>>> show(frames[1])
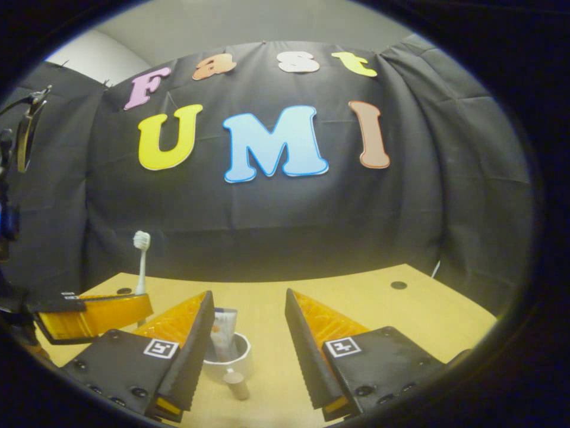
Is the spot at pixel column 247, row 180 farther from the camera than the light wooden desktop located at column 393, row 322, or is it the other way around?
The spot at pixel column 247, row 180
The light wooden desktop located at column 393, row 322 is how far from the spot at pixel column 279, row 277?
Roughly 40.5 cm
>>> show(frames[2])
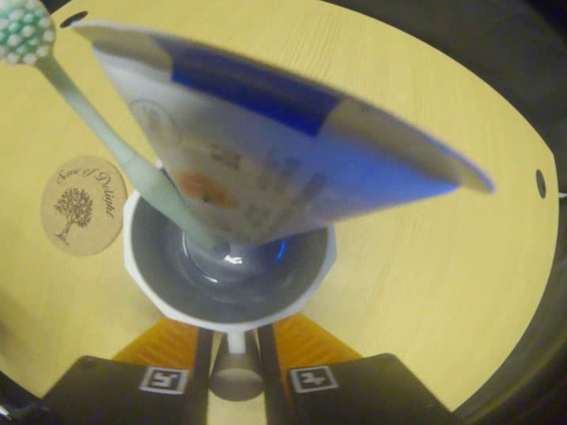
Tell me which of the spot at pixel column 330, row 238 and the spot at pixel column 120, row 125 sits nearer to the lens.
The spot at pixel column 330, row 238
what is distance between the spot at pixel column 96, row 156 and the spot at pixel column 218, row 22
Roughly 20.1 cm
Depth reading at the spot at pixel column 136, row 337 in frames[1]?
Roughly 4.9 cm
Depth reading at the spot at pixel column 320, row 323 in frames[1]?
Roughly 9.4 cm
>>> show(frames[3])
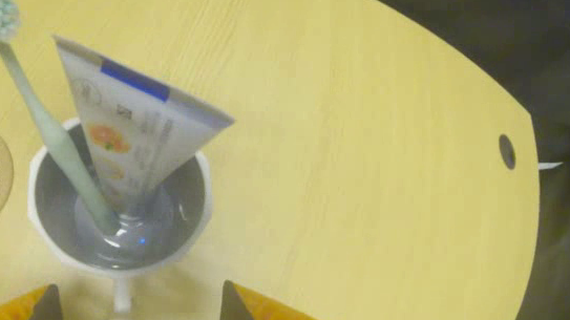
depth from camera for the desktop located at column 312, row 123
Roughly 25.9 cm
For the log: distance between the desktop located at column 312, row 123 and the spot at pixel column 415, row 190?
Roughly 11.4 cm
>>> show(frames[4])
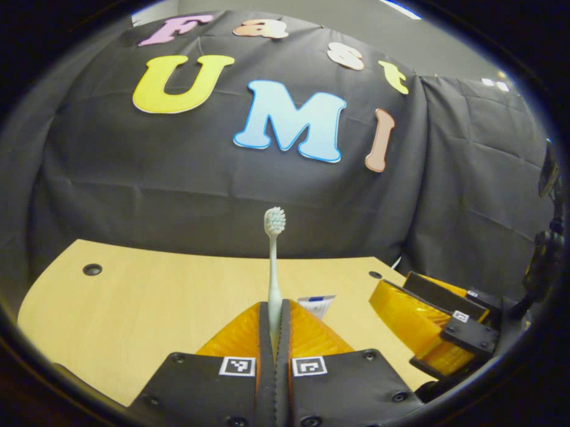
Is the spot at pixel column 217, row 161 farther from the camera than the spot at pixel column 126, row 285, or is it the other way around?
The spot at pixel column 217, row 161
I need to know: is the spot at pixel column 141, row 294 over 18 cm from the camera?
Yes
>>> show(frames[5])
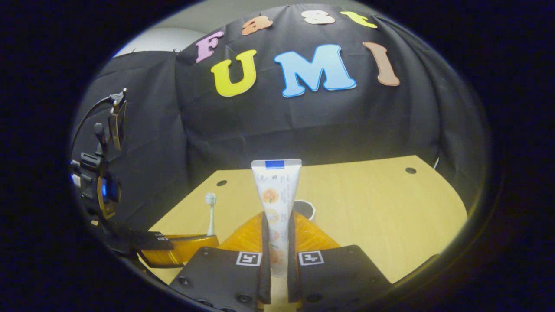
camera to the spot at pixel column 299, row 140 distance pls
Roughly 63.5 cm
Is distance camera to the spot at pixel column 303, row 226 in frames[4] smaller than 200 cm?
Yes
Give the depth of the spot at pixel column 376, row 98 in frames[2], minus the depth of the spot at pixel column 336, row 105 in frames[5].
-32.3 cm
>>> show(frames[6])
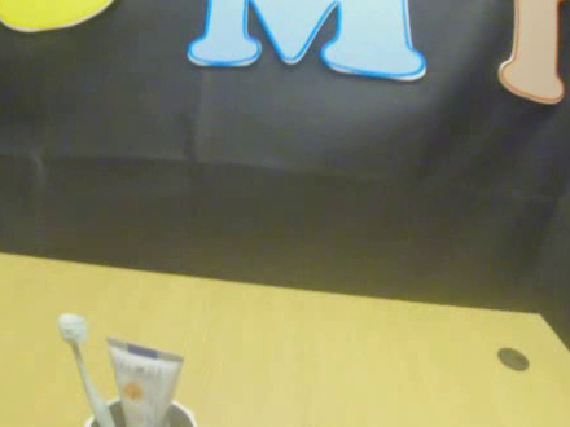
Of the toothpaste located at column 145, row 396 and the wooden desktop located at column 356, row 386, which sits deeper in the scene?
The wooden desktop
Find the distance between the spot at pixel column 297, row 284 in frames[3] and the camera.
Roughly 21.1 cm
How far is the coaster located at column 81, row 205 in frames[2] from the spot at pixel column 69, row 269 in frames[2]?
Roughly 5.8 cm
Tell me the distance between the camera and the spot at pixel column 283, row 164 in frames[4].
Roughly 72.5 cm
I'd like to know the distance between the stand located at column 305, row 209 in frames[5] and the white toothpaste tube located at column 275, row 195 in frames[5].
Roughly 15.3 cm
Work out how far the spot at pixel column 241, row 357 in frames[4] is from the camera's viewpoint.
Roughly 6.1 cm
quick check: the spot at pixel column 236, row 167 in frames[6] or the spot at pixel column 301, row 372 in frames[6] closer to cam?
The spot at pixel column 301, row 372 in frames[6]
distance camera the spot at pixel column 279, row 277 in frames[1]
Roughly 60.0 cm
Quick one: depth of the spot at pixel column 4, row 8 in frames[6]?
Roughly 54.0 cm
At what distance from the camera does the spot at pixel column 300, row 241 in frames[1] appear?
Roughly 59.5 cm
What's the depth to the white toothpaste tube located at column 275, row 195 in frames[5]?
Roughly 11.8 cm
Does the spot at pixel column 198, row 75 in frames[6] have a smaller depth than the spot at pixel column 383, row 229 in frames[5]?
No
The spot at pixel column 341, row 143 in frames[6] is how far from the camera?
Roughly 58.8 cm
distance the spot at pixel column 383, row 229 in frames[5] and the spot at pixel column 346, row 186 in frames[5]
Roughly 20.1 cm
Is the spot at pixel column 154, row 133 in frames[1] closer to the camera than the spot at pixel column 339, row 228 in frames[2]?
No
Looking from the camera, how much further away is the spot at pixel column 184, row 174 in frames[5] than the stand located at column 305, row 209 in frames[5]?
Roughly 53.5 cm
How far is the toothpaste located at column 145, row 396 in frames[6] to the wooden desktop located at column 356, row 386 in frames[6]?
Roughly 24.2 cm
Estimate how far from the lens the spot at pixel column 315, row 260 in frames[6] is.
Roughly 64.0 cm
